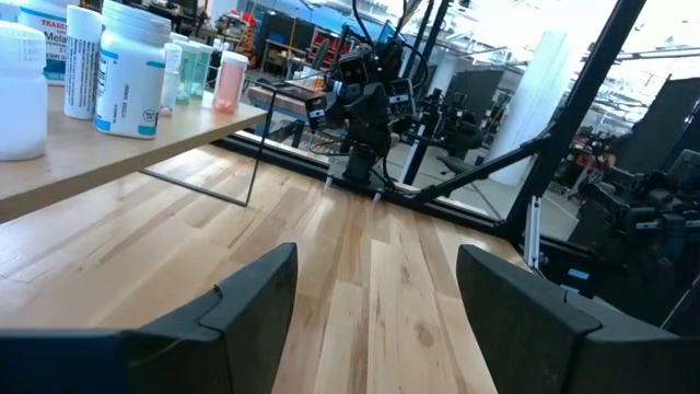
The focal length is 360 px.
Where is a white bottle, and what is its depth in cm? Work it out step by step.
Position in the image: (23, 42)
Endpoints: (24, 26), (24, 159)
Apparent size = 159 - 26 = 133 px
Real size: about 6.2 cm
Distance from the camera = focal length * real size / apparent size = 360 * 6.2 / 133 = 16.8 cm
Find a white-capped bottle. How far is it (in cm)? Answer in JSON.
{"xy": [83, 33], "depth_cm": 23.0}
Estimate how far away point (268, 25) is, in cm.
453.9
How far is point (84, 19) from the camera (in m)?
0.228
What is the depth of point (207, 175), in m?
0.598
